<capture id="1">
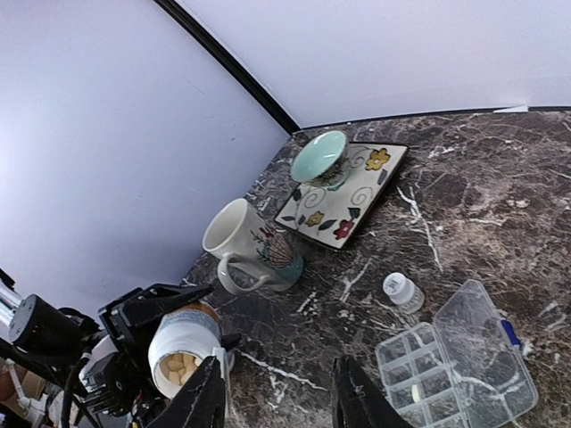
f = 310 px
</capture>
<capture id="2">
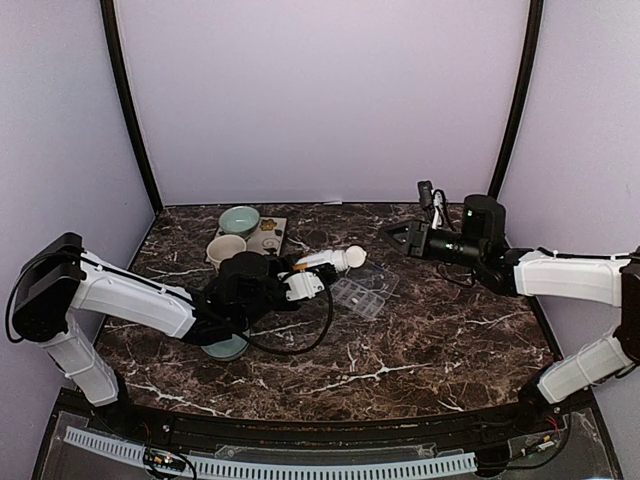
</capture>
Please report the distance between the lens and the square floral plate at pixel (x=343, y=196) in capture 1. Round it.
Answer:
Depth: 50 centimeters.
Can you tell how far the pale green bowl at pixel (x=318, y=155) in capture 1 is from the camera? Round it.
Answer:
Around 55 centimeters.
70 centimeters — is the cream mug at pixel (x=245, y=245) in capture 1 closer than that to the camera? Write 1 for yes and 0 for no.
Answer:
1
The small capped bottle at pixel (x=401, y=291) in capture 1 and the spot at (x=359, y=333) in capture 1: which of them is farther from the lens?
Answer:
The spot at (x=359, y=333) in capture 1 is further away.
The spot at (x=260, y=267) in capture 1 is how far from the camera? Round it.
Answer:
Around 43 centimeters.
